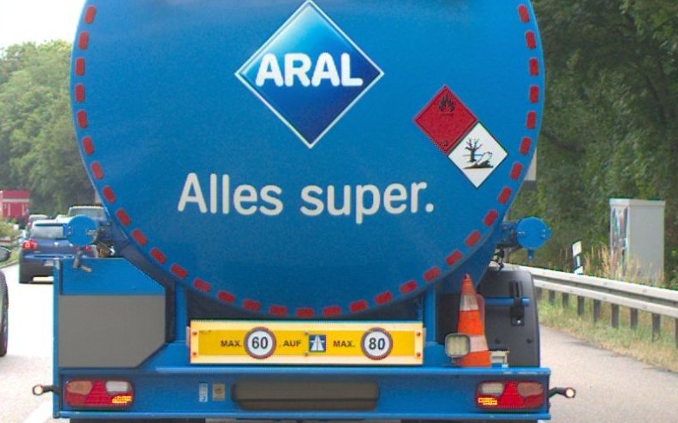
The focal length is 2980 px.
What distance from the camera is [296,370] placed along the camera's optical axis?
542 inches

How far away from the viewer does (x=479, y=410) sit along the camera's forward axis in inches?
545

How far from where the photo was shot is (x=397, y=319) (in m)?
14.2

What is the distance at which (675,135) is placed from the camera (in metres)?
57.5

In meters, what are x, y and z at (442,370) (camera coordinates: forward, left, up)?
(13.79, -0.48, -0.73)

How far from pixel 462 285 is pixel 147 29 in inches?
76.0

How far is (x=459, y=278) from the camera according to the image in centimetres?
1417

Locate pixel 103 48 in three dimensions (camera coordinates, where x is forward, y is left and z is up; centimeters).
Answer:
(1656, 131, 90)

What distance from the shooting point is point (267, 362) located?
53.8ft

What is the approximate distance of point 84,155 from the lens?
1416 centimetres

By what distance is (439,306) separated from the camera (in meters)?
14.2

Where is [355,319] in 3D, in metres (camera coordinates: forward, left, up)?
(14.16, -0.08, -0.51)

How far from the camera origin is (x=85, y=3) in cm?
1406
